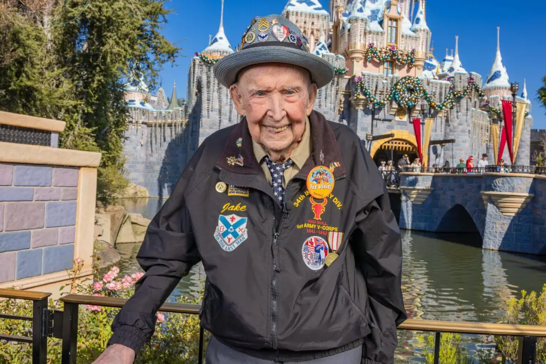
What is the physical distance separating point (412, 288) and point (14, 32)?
11509 mm

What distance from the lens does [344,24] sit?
33.2m

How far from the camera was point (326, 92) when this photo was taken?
2941cm

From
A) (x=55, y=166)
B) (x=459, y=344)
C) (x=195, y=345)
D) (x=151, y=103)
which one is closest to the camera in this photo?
(x=195, y=345)

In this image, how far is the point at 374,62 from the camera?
3178 cm

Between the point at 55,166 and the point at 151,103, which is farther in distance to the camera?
the point at 151,103

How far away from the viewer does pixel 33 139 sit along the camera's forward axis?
467 centimetres

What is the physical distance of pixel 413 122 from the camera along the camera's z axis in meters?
27.8

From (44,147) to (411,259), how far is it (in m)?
13.4

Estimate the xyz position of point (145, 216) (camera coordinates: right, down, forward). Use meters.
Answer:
(-6.95, 1.90, 25.09)

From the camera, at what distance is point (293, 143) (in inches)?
72.4

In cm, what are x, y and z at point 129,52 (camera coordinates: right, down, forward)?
(-384, -346, 1227)

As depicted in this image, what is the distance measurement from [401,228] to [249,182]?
2247 centimetres

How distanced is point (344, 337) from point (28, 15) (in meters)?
12.8

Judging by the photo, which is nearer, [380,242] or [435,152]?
[380,242]

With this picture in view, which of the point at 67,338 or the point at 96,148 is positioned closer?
the point at 67,338

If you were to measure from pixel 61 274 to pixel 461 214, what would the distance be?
67.7 feet

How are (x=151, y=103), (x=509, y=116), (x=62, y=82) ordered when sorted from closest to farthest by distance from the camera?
1. (x=62, y=82)
2. (x=509, y=116)
3. (x=151, y=103)

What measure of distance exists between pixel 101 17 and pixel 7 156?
8196mm

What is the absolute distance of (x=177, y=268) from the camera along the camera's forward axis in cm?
183

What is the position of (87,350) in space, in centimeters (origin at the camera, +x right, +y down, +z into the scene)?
(-142, 128, 351)

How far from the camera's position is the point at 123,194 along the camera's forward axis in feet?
93.5

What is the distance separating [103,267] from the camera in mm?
11570
